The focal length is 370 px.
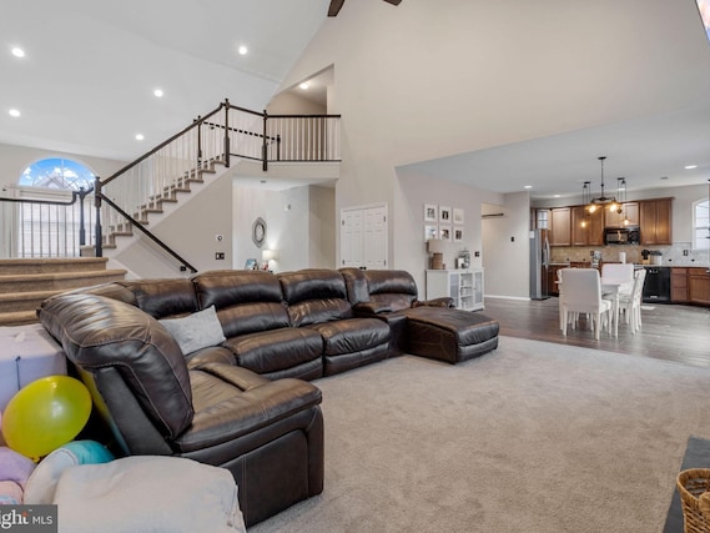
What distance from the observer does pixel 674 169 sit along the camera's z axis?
6.42 metres

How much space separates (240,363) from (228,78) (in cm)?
727

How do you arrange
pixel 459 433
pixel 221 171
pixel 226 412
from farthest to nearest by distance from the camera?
1. pixel 221 171
2. pixel 459 433
3. pixel 226 412

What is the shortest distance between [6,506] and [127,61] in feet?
26.0

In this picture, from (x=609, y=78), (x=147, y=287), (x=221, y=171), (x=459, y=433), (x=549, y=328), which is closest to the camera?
(x=459, y=433)

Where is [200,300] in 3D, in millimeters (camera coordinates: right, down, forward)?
(-1419, 311, 3453)

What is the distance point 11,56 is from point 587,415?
30.2 feet

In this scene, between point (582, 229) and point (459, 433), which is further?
point (582, 229)

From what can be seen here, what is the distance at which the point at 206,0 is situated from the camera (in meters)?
6.45

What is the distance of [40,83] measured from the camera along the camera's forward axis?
22.0 ft

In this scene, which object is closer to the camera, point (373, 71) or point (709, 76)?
point (709, 76)

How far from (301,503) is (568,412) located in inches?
80.0

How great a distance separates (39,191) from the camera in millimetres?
8303

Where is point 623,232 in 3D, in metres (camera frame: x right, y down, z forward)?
(6.64, -0.83, 8.79)

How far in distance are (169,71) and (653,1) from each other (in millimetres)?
7709

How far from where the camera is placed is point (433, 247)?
22.7 feet

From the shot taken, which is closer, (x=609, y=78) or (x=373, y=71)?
(x=609, y=78)

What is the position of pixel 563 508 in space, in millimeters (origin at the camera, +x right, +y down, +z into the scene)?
(956, 1109, 1642)

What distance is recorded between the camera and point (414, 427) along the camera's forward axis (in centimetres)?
247

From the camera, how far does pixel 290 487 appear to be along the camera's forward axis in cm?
169

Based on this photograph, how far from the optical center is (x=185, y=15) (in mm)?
6547

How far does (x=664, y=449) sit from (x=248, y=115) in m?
8.79

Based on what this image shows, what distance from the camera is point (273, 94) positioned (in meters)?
8.88
